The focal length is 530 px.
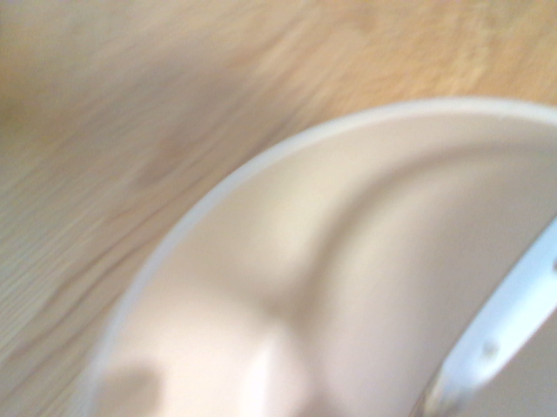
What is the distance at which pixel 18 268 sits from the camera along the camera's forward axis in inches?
9.48

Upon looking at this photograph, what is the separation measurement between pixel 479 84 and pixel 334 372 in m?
0.133

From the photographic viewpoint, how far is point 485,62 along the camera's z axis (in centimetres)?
22.4

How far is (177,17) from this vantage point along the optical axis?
0.810ft

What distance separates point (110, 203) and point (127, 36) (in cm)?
8.0

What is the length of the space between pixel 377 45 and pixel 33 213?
0.565 feet

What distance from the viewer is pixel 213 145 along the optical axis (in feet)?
0.773

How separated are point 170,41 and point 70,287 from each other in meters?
0.121

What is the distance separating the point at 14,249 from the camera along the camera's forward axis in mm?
242

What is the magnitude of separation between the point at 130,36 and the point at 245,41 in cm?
5.6

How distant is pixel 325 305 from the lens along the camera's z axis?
0.691 feet

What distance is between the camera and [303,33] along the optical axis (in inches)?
9.31

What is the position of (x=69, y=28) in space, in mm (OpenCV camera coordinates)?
(-100, -87, 255)

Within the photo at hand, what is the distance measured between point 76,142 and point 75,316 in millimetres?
80

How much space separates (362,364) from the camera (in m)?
0.210

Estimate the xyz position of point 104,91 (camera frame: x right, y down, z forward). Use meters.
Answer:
(-0.081, -0.055, 0.247)

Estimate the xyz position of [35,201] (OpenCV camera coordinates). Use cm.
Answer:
(-11.2, -0.4, 24.5)

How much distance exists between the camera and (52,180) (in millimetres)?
245
